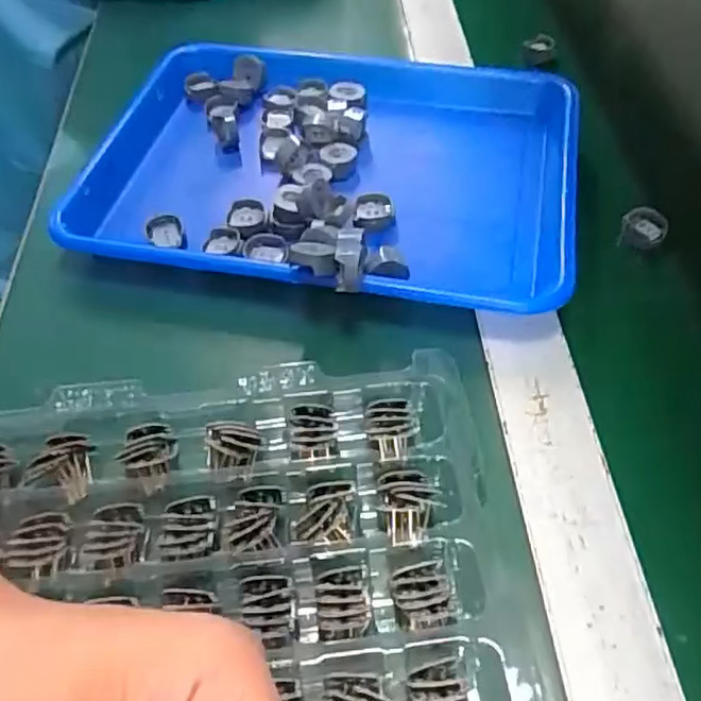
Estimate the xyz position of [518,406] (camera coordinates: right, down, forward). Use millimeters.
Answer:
(94, 31, 388)

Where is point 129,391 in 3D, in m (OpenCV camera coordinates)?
(-0.115, 0.021, 0.361)

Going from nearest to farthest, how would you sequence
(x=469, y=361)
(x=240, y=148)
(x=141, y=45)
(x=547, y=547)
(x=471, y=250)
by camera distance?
(x=547, y=547)
(x=469, y=361)
(x=471, y=250)
(x=240, y=148)
(x=141, y=45)

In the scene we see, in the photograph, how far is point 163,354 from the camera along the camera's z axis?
17.09 inches

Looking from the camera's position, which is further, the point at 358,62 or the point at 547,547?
the point at 358,62

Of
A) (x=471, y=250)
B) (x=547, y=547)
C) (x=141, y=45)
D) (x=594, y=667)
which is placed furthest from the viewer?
(x=141, y=45)

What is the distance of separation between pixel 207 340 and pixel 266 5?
456 millimetres

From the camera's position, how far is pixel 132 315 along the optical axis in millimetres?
450

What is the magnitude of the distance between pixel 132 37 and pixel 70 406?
505 millimetres

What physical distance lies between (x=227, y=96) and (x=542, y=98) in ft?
0.816

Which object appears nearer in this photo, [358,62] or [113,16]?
[358,62]

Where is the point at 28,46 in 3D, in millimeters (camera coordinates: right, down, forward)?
(-357, -337, 772)

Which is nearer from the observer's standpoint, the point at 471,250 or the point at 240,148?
the point at 471,250

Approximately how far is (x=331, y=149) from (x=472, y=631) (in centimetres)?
34.6

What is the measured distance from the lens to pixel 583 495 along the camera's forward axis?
13.95 inches

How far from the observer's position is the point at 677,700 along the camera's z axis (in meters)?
0.295

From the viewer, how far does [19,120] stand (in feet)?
2.828

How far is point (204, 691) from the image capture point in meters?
0.169

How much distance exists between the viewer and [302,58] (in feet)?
1.860

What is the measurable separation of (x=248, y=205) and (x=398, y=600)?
281 millimetres

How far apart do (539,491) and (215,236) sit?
25.6 centimetres

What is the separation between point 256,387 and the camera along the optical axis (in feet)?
1.188

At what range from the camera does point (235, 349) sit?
432 millimetres
